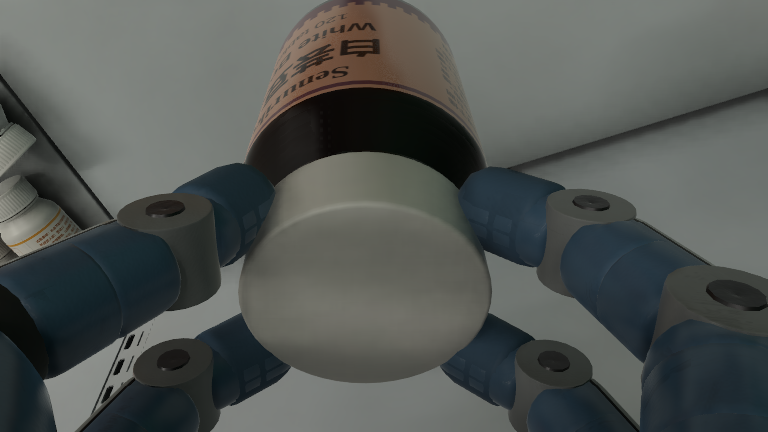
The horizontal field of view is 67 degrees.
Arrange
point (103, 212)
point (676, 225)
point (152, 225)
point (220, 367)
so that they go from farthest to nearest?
point (103, 212)
point (676, 225)
point (220, 367)
point (152, 225)

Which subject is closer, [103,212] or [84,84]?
[84,84]

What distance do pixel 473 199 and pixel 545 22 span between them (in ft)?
1.062

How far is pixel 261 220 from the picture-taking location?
0.384 ft

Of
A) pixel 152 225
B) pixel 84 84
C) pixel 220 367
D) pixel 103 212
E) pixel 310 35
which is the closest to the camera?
pixel 152 225

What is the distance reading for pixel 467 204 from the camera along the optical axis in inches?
4.72

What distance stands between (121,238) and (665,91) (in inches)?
17.20

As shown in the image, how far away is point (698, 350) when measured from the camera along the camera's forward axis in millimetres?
68

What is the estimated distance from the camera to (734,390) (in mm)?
60

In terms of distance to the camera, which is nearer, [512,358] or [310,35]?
[512,358]

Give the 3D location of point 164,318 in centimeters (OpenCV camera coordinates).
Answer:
(-18.2, 8.5, 47.6)

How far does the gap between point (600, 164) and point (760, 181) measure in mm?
105

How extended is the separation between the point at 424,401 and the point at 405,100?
0.237 metres

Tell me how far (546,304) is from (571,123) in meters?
0.164

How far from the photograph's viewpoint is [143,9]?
15.16 inches

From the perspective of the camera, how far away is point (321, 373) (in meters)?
0.136

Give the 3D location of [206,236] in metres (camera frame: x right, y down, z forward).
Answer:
(-0.031, 0.004, 0.101)

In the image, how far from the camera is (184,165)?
0.456 meters

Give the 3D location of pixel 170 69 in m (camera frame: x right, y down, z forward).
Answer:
(-0.152, -0.104, 0.410)

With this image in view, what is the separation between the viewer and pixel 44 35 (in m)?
0.393

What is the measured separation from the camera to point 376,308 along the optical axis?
0.123m

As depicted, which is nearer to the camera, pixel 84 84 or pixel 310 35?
pixel 310 35

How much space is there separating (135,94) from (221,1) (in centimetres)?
9.8
